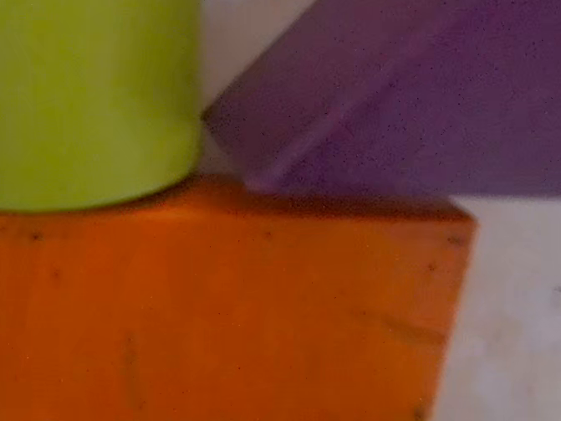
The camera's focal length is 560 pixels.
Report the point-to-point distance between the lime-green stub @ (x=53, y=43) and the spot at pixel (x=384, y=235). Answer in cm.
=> 4.3 centimeters
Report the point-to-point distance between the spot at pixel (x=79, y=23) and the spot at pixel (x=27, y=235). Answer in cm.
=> 2.3 centimeters
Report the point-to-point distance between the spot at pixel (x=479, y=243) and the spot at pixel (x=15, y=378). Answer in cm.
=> 6.9 centimeters
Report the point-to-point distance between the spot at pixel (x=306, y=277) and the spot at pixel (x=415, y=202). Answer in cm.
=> 1.5 centimeters
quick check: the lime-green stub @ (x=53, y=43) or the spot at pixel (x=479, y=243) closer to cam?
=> the lime-green stub @ (x=53, y=43)
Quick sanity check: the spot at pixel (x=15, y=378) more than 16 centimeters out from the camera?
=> no
